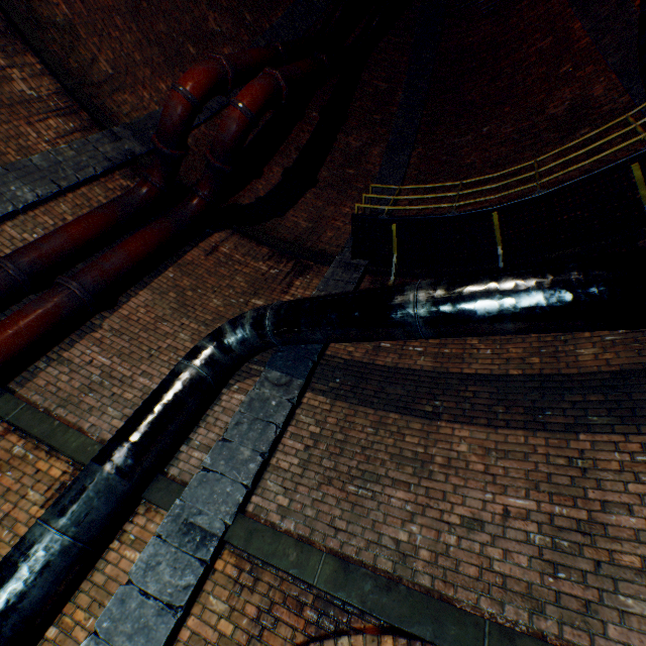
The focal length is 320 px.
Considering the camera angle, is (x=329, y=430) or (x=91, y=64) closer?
(x=329, y=430)

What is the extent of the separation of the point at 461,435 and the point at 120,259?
5402 mm

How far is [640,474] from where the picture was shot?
2664 millimetres

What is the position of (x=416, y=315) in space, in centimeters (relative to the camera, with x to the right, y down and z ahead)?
(92, -7, 317)

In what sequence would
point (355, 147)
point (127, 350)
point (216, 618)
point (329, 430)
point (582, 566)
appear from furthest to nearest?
point (355, 147) > point (127, 350) > point (329, 430) > point (216, 618) > point (582, 566)

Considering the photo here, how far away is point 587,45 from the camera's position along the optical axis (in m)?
6.74

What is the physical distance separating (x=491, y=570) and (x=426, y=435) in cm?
134

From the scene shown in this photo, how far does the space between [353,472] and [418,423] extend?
0.98 metres

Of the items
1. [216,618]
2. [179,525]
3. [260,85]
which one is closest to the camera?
[216,618]

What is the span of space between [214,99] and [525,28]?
7.67 m

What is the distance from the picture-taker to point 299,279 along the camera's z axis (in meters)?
6.56

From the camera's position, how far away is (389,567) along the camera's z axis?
9.66ft

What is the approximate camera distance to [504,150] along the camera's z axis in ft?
24.3

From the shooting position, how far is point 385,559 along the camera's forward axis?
3000 mm

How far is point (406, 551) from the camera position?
9.84ft

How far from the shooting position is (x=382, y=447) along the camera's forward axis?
383cm

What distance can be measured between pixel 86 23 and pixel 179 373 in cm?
810

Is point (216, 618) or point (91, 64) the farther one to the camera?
point (91, 64)

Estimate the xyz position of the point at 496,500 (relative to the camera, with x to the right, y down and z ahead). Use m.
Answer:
(1.63, 1.67, 3.04)

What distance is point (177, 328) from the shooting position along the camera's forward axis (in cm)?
538

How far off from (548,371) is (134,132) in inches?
344

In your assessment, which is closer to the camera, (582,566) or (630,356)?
(582,566)

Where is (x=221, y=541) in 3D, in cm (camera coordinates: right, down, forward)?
(-104, 224, 332)
